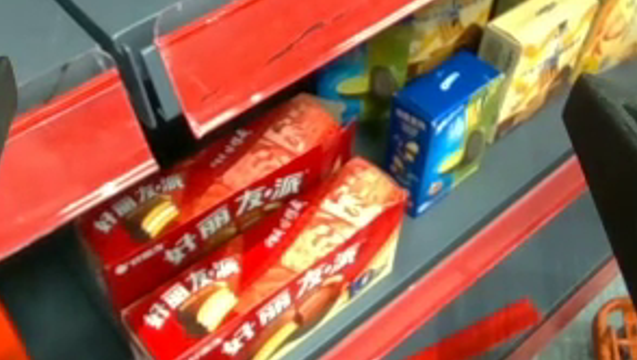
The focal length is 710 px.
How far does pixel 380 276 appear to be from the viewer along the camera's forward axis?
0.659 m

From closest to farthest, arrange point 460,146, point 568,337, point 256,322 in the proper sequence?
point 256,322, point 460,146, point 568,337

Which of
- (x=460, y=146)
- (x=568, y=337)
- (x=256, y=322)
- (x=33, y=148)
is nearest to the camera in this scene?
(x=33, y=148)

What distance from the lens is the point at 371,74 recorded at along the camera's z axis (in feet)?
2.444

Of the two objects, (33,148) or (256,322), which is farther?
(256,322)

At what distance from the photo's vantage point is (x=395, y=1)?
313 millimetres

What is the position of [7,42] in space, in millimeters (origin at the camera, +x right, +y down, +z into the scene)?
(-111, -49, 241)

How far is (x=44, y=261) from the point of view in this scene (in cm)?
64.2

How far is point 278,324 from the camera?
564mm

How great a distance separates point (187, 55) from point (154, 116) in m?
0.026

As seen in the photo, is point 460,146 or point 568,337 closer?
point 460,146

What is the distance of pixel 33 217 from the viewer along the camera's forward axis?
0.762ft

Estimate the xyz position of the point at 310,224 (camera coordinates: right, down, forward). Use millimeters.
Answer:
(-9, 34, 564)

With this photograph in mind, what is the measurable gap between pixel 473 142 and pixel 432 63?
5.36 inches

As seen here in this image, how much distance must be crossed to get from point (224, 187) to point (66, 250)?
18.1cm

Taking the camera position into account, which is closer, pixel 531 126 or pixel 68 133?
pixel 68 133

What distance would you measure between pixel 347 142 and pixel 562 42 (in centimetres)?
24.2

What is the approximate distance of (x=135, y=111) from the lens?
0.259 meters

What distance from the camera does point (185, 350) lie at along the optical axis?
1.623 ft

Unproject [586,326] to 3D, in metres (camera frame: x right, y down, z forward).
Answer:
(0.395, 0.217, 1.150)

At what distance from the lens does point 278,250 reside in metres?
0.549

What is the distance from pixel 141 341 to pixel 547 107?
0.515m

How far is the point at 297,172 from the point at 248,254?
0.105 meters
